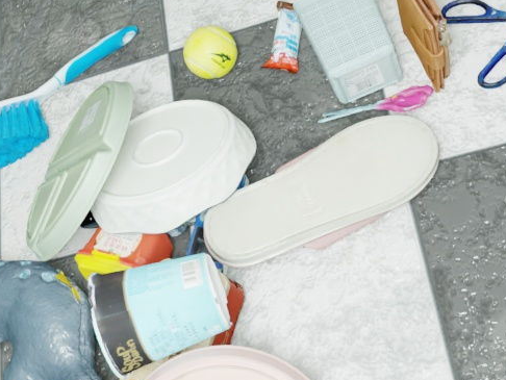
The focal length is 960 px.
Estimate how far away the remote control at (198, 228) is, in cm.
108.5
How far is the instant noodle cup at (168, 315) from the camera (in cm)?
94.4
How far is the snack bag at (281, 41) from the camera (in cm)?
116.2
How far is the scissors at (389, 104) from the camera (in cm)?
107.4
